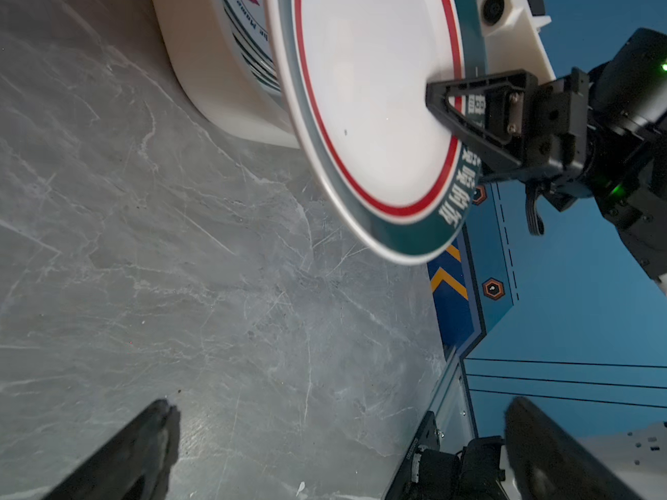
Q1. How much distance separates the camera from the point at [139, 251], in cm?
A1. 24.5

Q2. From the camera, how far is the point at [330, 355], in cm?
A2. 41.4

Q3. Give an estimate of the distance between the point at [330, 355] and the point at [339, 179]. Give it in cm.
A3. 30.9

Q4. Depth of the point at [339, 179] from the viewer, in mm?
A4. 139

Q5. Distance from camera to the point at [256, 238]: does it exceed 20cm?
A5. Yes.

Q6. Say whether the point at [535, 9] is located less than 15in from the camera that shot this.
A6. Yes.

